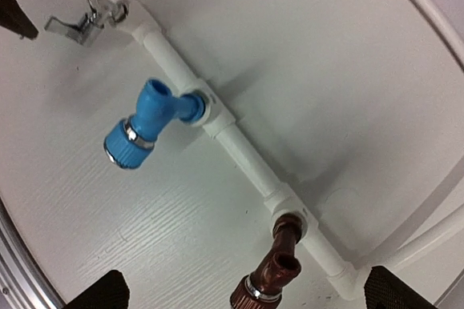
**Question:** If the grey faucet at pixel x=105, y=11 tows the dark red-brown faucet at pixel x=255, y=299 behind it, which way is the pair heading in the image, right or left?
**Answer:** left

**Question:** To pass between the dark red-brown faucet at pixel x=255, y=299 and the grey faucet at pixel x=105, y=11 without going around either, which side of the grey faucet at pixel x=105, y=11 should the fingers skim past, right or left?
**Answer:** right

